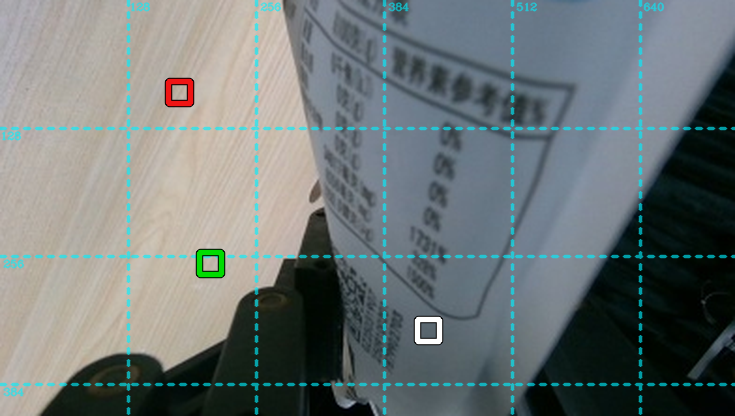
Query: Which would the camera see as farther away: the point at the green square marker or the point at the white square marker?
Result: The point at the green square marker sits farther back.
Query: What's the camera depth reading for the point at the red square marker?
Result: It's roughly 8.5 in from the lens.
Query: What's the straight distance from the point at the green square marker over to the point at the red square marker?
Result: Around 7.0 in, point to point.
